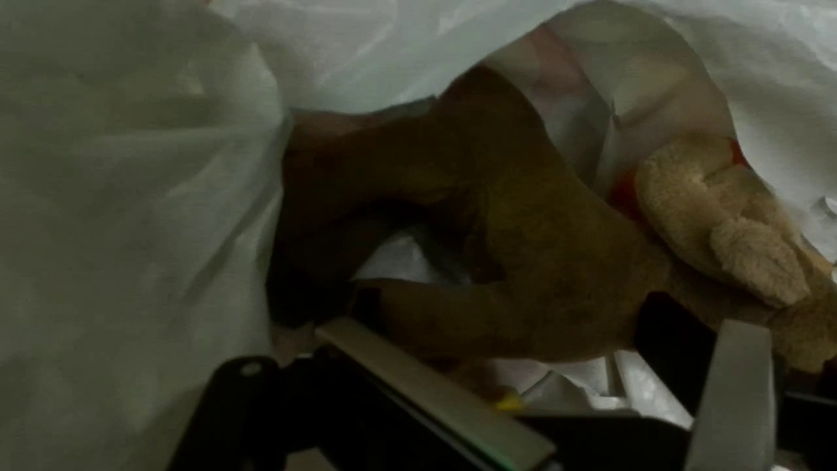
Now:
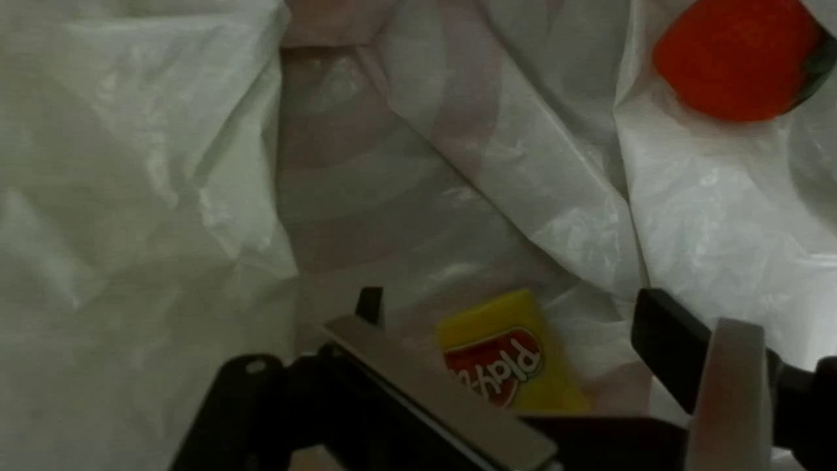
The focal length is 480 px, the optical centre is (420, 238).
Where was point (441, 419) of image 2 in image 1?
on the gripper
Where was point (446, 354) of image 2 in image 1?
hidden
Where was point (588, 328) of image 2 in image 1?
[571, 376]
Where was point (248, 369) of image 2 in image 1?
on the gripper
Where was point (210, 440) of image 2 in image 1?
on the gripper
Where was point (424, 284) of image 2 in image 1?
hidden
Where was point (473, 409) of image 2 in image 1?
on the gripper
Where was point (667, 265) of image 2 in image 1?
hidden
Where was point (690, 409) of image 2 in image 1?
on the gripper
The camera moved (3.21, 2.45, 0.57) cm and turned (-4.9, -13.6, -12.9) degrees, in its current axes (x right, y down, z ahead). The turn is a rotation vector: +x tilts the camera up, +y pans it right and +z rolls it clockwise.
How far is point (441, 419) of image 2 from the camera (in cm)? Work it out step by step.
In image 1: it moves with the camera, so can't triangulate
Depth by eye ~ 8.3 cm
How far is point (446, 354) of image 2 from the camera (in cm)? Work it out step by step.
In image 1: hidden, so can't triangulate
Depth by eye ~ 17.0 cm
